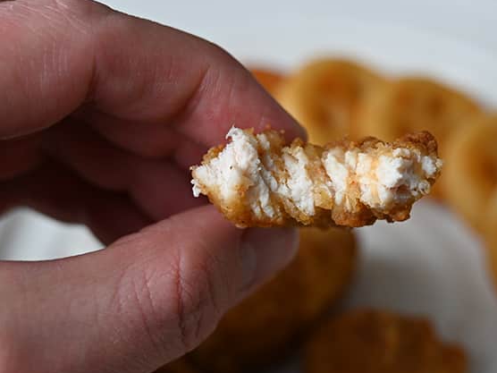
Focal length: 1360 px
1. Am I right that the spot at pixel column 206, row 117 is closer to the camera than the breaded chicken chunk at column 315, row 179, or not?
No.
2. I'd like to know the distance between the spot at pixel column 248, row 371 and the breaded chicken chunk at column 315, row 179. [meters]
0.107 meters.
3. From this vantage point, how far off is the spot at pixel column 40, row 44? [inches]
8.8 inches.
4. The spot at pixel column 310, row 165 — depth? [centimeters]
21.4 centimeters.
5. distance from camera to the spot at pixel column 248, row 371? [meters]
0.308 meters.
